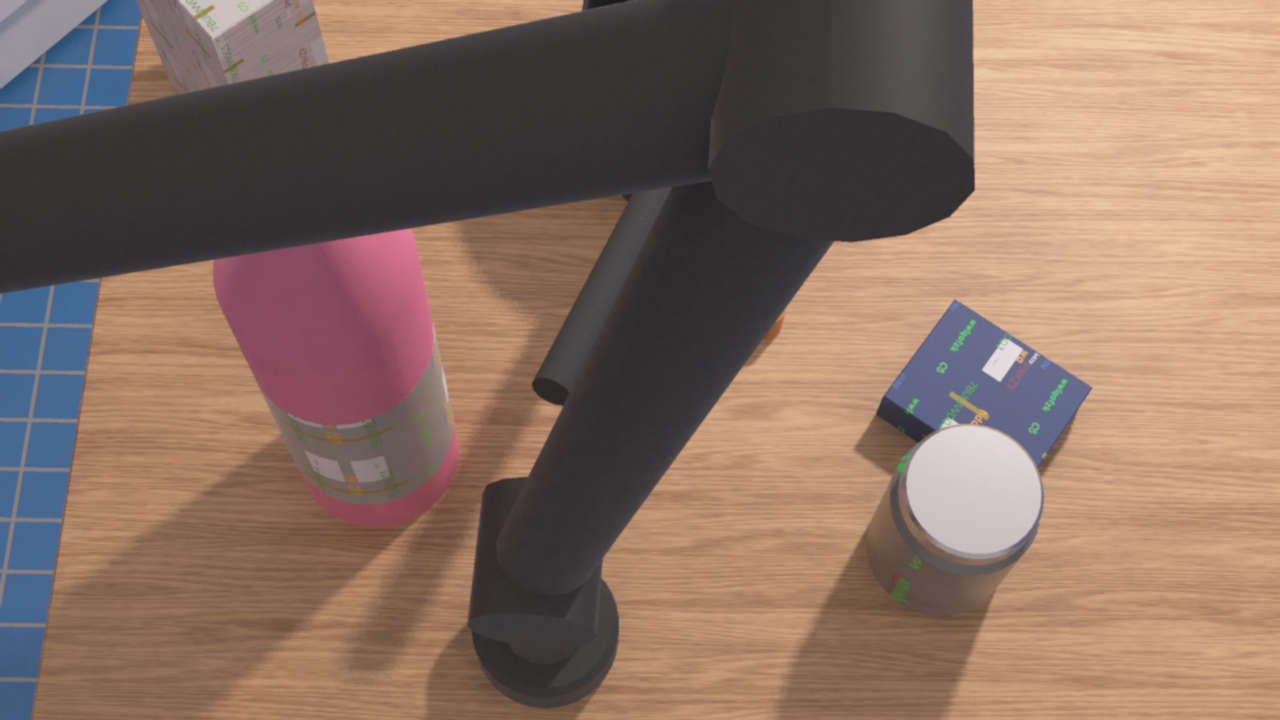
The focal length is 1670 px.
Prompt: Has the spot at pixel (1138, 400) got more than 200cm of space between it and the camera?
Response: No.

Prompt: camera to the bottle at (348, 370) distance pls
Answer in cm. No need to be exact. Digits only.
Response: 72

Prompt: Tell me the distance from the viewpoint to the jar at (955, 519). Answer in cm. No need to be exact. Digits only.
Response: 82

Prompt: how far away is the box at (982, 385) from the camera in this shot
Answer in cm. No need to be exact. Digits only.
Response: 93

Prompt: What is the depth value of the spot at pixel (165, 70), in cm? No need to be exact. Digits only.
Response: 103

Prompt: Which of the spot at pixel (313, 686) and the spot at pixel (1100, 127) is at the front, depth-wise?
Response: spot at pixel (313, 686)

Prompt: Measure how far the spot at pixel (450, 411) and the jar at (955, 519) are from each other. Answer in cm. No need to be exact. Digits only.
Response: 27

